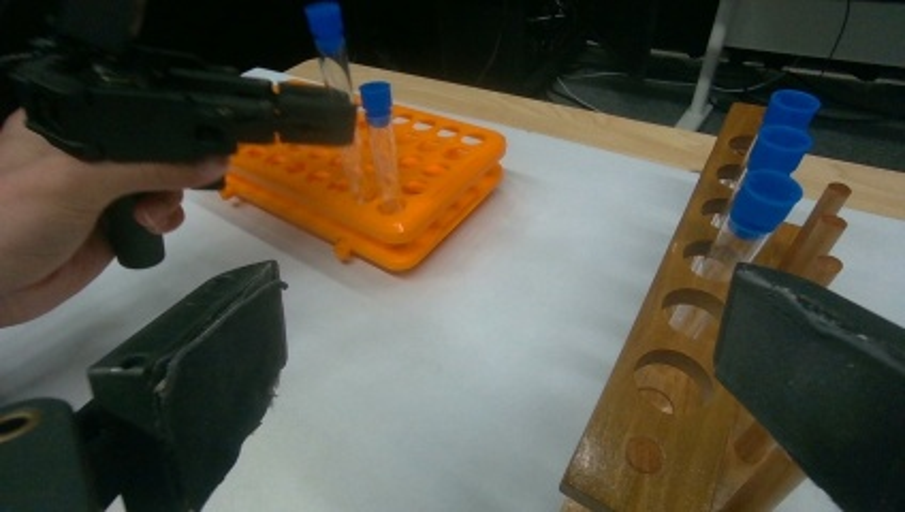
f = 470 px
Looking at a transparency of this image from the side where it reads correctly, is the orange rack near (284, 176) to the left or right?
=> Left
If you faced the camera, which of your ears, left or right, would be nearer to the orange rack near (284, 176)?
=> Right
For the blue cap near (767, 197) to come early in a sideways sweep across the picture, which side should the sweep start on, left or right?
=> Right
